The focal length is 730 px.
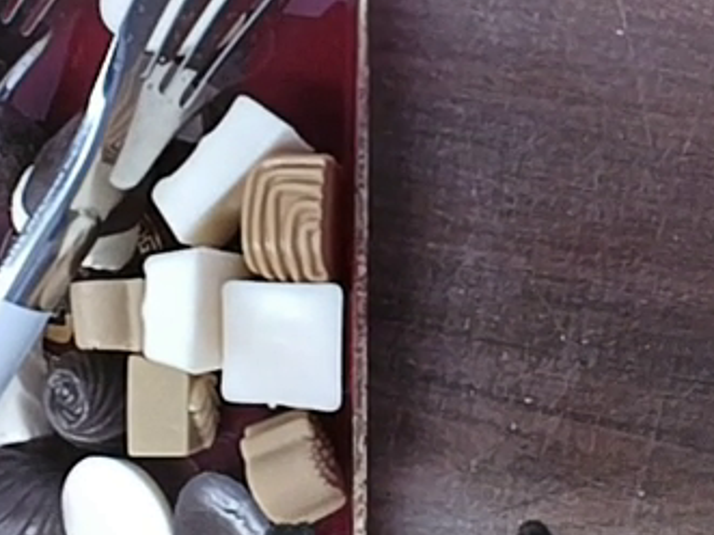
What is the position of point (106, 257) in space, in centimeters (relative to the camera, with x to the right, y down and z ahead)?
(-5.8, -0.1, 16.5)

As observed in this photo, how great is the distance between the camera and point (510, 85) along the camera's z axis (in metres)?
0.174

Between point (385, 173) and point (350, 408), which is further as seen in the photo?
point (385, 173)

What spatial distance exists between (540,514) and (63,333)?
0.122 metres

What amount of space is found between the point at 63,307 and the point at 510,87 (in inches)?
4.77

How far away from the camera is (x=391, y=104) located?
179 mm

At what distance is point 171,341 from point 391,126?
7.4cm

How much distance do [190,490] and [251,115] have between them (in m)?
0.086

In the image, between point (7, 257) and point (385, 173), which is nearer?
point (7, 257)

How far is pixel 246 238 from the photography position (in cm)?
15.5

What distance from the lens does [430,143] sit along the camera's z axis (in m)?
0.176

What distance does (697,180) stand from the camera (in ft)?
0.536

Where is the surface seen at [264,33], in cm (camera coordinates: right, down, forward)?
(-2.3, -5.6, 17.1)

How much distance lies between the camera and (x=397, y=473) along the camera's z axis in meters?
0.171

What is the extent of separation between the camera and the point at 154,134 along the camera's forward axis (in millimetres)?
158

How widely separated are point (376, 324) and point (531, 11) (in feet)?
0.287

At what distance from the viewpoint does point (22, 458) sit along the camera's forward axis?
0.550 ft

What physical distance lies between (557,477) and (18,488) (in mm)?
130

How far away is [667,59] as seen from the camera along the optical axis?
6.56 inches

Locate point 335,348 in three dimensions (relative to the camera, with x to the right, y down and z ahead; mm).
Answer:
(-5, 17, 157)
